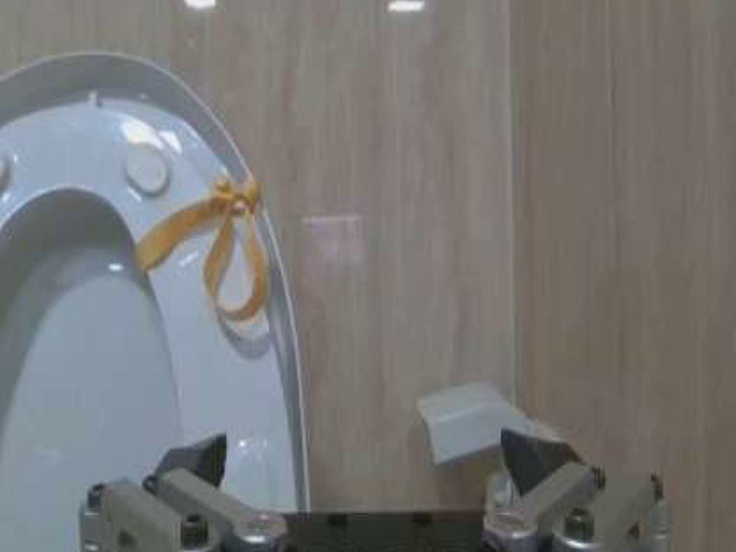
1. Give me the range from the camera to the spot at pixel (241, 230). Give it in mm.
438 mm
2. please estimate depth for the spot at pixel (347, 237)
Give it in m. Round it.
0.76 m
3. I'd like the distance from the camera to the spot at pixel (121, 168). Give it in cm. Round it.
44 cm
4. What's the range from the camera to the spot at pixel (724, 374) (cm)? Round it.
40 cm
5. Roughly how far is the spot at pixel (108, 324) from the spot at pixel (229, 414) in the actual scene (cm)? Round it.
14 cm
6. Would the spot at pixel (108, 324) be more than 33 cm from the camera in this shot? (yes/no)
Yes
